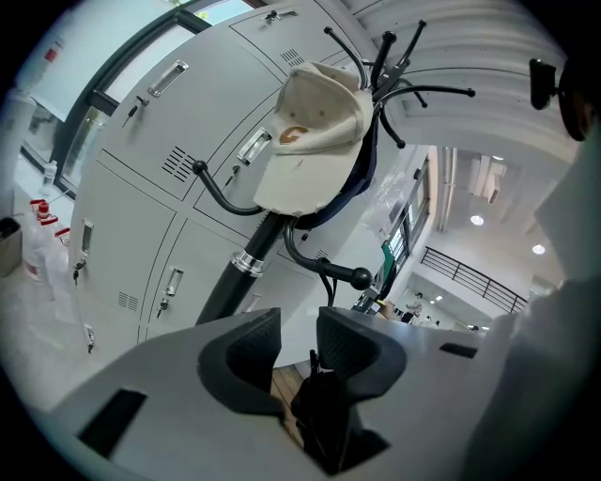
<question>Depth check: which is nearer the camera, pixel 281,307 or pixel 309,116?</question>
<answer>pixel 309,116</answer>
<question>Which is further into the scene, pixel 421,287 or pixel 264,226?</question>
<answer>pixel 421,287</answer>
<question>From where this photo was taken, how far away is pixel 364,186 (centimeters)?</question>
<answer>23.0</answer>
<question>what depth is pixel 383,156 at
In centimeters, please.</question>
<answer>59.9</answer>
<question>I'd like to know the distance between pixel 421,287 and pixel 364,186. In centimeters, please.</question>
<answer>647.5</answer>
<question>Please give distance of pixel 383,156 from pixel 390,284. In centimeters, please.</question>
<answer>217.7</answer>
